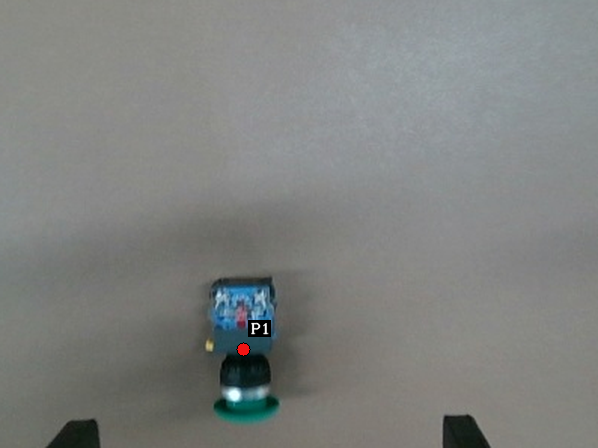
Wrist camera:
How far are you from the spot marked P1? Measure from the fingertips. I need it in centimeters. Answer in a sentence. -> I estimate 14.6 cm.
